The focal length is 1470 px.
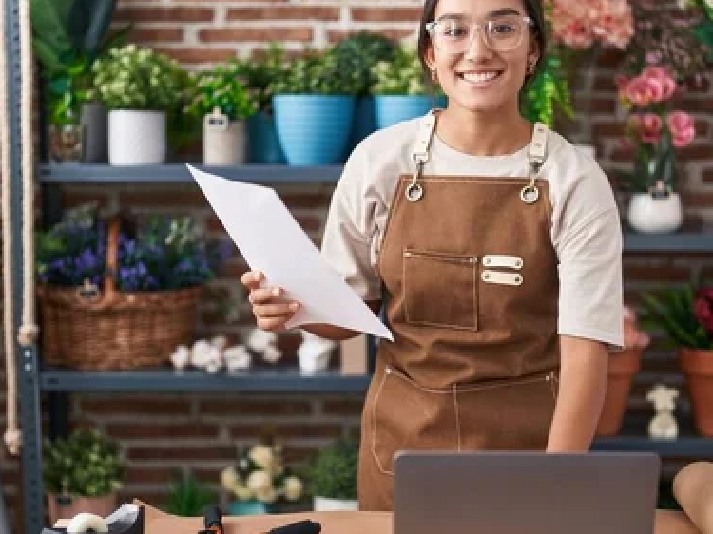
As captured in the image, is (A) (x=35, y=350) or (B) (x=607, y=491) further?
(A) (x=35, y=350)

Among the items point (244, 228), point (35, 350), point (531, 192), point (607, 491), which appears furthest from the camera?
point (35, 350)

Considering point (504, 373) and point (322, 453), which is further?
point (322, 453)

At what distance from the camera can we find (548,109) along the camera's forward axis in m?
3.48

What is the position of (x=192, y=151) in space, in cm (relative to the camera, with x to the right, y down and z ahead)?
(-44, -31, 399)

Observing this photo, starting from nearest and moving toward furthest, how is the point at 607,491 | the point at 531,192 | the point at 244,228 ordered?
the point at 607,491 → the point at 244,228 → the point at 531,192

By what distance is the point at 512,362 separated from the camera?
2.44m

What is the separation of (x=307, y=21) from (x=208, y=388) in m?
1.05

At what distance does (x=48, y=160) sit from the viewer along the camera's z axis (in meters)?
3.82

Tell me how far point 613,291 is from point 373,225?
17.2 inches

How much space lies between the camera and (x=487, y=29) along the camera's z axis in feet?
7.55

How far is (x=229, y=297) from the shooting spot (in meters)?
4.04

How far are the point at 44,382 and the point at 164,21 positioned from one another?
1.04 meters

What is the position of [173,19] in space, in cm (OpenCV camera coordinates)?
(-50, -67, 400)

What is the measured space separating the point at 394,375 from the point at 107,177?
136cm

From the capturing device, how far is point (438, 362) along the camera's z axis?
247 cm

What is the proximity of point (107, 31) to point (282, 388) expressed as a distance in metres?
1.04

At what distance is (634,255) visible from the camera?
159 inches

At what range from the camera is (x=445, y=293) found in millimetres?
2448

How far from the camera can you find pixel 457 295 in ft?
8.01

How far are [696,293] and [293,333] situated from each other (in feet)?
3.56

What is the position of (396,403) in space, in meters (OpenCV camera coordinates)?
(0.07, 0.24, 2.52)

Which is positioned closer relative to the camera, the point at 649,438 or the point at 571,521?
the point at 571,521
